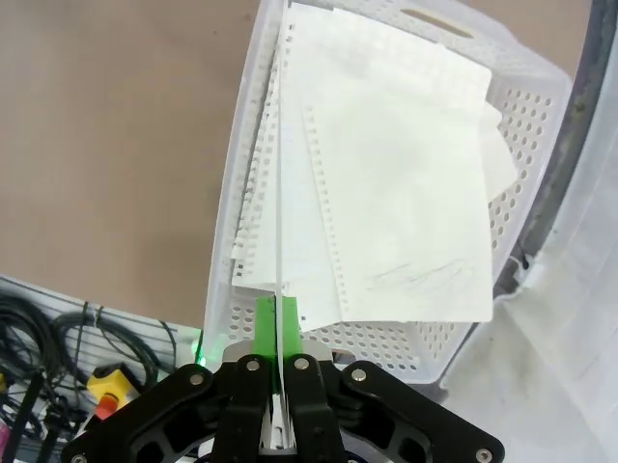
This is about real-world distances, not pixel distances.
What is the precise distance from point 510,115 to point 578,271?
4.125 ft

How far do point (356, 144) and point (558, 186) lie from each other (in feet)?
4.800

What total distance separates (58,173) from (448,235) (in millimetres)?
352

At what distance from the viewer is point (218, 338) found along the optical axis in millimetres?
274

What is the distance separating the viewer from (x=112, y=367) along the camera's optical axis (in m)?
0.553

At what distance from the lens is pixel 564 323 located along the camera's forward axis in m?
1.087

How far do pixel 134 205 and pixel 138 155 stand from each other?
0.045 metres

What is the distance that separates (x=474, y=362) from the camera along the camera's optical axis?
149.6 cm

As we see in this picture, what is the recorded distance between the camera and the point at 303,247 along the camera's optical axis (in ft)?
0.925

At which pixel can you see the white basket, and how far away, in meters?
[525, 97], 0.222 meters

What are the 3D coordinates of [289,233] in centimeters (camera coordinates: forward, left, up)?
(27.4, 1.6, 0.5)

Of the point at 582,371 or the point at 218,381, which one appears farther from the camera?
the point at 582,371

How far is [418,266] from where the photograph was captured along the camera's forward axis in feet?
0.980

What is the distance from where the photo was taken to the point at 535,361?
1.158m

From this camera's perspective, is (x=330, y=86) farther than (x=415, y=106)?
No

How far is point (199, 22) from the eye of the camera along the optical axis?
0.216 m

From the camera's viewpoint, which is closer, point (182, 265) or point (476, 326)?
point (182, 265)

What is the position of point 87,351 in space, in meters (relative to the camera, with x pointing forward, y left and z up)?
(0.533, 0.410, -0.206)
